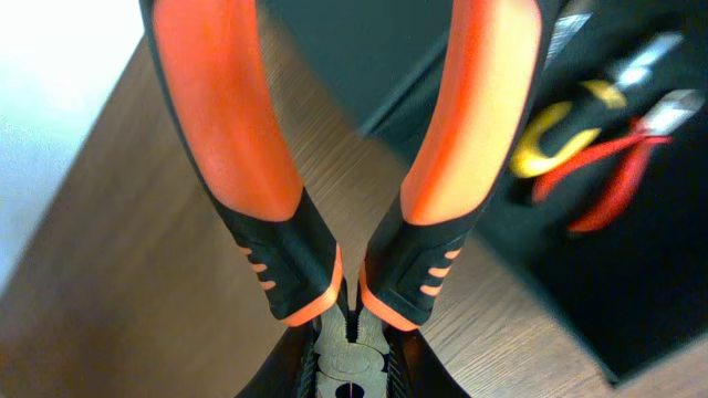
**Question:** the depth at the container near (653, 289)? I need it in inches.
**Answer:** Close to 8.6 inches.

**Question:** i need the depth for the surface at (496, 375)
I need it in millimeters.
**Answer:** The surface at (496, 375) sits about 276 millimeters away.

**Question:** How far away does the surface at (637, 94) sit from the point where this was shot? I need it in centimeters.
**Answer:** It's 21.9 centimeters away.

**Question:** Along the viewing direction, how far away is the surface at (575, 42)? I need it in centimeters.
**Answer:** 23.0 centimeters from the camera.

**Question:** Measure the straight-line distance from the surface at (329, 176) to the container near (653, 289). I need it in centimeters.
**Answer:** My estimate is 23.5 centimeters.

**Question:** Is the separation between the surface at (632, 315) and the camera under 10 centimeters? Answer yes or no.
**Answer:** no

